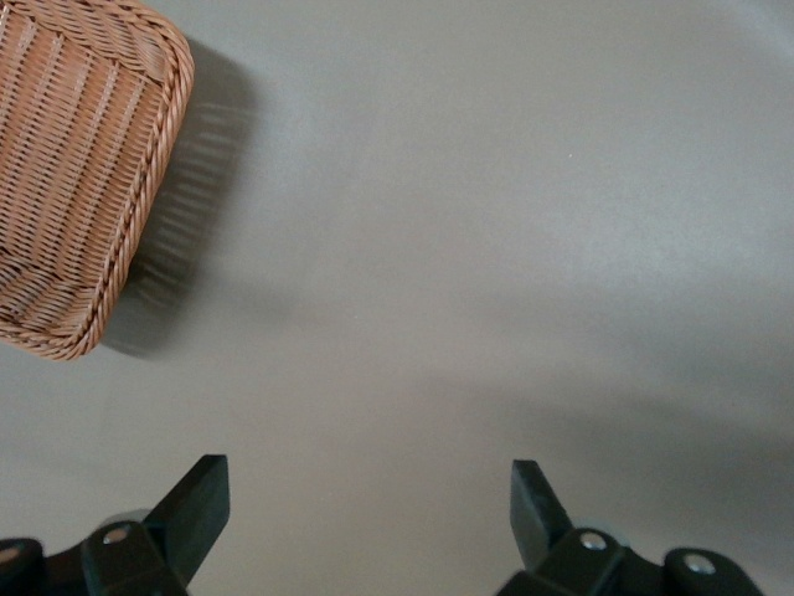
### The wicker basket at <97, 71>: does the gripper go up or down in its camera picture to point straight at it?
Up.

### How far ahead of your fingertips is the wicker basket at <97, 71>, counting only the way the gripper faces?
About 8.1 inches.

### For the wicker basket at <97, 71>, what's the left/right correction for the gripper?
Left 8.4 inches.

